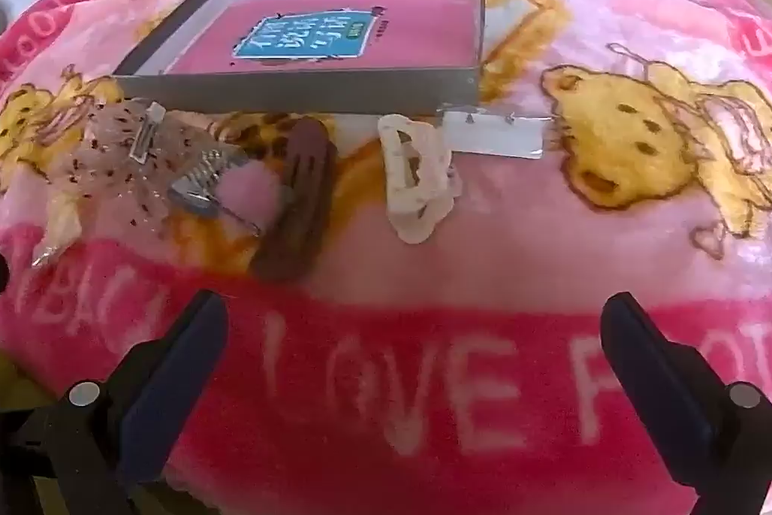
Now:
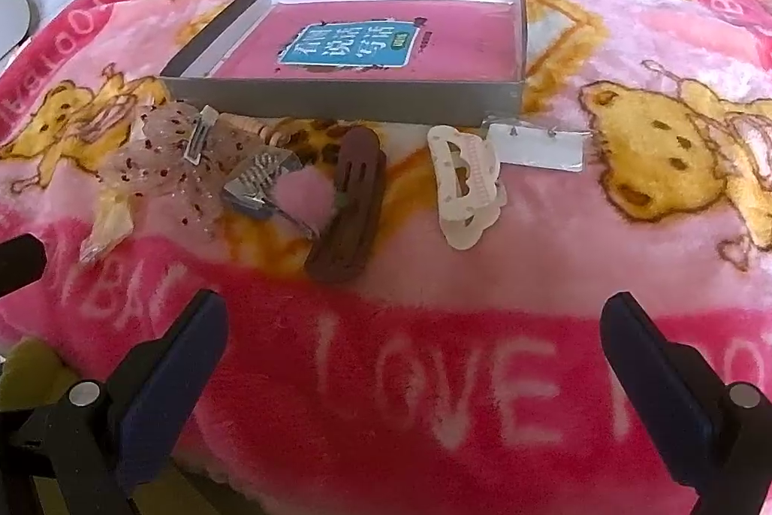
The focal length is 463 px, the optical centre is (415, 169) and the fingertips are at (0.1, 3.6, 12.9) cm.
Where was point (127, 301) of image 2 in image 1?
[78, 305]
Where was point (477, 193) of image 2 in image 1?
[427, 183]
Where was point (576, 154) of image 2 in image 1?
[535, 140]
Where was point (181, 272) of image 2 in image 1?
[129, 275]
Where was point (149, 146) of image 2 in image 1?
[95, 146]
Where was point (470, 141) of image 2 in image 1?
[422, 130]
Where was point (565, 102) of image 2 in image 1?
[526, 88]
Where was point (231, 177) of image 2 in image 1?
[179, 175]
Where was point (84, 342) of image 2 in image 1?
[38, 348]
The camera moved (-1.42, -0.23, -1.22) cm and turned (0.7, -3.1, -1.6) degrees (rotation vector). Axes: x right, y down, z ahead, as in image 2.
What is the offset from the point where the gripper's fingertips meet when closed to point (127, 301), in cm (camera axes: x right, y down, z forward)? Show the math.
Same point in image 1: (78, 305)
Lens distortion: too large to triangulate
Estimated depth ≈ 22.6 cm
Right of the camera ≈ -17.0 cm
Down from the camera ≈ 7.8 cm
From the fingertips = (right, down, depth) − fingertips = (-17.0, 7.8, 22.6) − (0.1, 3.6, 12.9) = (-17.1, 4.2, 9.7) cm
If I closed now, would that point be between the fingertips? no
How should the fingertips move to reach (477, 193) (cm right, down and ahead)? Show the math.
Same point in image 1: (427, 183)
Lens distortion: small
With the camera's turn undone = (427, 183) rotated by (-0.7, 3.1, 1.6) degrees = (452, 189)
Parallax in x = 452 − 477 = -25 px
Pixels from centre = 452 − 415 = 37 px
Depth = (focal length × move right − pixels from centre × move ahead) ÷ parallax = (463 × (-1.42) − 37 × (-1.22)) ÷ (-25) = (-657.46 − (-45.14)) ÷ (-25) = -612.32 ÷ (-25) = 24.5 cm
Right of the camera = (x − centre x) × depth ÷ focal length = (477 − 415) × 24.5 ÷ 463 = 3.3 cm
Down from the camera = (y − centre y) × depth ÷ focal length = (193 − 169) × 24.5 ÷ 463 = 1.3 cm
From the fingertips = (right, down, depth) − fingertips = (3.3, 1.3, 24.5) − (0.1, 3.6, 12.9) = (3.2, -2.3, 11.6) cm
If I closed now, would that point be between the fingertips? no
